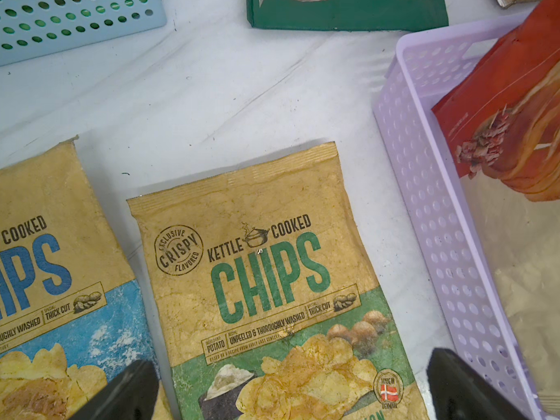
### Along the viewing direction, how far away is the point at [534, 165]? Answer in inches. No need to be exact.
9 in.

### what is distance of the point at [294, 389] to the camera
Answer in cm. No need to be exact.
24 cm.

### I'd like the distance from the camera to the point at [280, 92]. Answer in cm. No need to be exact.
32 cm.

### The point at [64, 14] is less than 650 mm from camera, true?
Yep.

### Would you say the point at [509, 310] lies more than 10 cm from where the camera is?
Yep.

